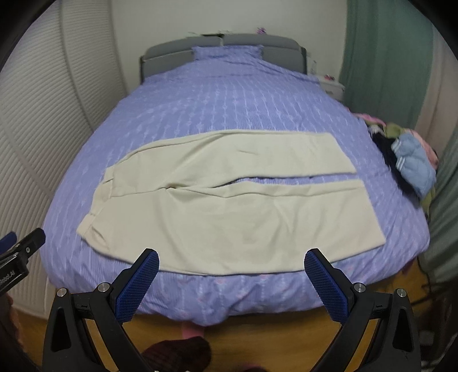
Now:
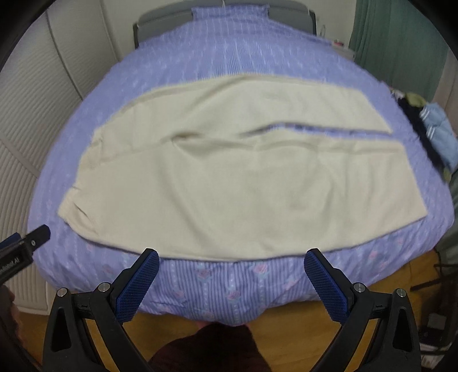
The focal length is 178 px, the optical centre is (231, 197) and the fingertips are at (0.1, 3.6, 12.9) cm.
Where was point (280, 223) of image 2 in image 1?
[236, 251]
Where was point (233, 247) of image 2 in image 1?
[202, 265]
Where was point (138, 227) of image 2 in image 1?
[139, 248]
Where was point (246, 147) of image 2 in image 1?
[218, 196]
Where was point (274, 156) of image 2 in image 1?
[237, 203]
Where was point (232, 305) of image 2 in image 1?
[201, 307]
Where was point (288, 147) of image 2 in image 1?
[249, 195]
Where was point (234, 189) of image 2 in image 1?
[205, 226]
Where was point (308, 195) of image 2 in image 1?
[259, 232]
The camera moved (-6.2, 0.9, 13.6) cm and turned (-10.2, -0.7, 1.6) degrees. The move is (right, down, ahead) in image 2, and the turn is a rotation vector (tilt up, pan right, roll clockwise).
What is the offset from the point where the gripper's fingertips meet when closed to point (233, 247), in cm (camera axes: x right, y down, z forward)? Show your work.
Same point in image 1: (202, 265)
Lens distortion: too large to triangulate
Estimated depth: about 27.3 cm
Right of the camera: about 0.3 cm
Down from the camera: about 7.9 cm
Offset = (right, down, depth) - fingertips = (0.3, 7.9, 27.3) - (0.1, 3.6, 12.9) = (0.2, 4.3, 14.4) cm
Would the fingertips close on that exact spot? no
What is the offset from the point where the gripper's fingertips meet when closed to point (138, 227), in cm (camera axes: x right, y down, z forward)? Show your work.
Same point in image 1: (139, 248)
Lens distortion: too large to triangulate
Estimated depth: about 27.9 cm
Right of the camera: about -16.5 cm
Down from the camera: about 5.4 cm
Offset = (right, down, depth) - fingertips = (-16.5, 5.4, 27.9) - (0.1, 3.6, 12.9) = (-16.6, 1.8, 15.0) cm
Would the fingertips close on that exact spot? no
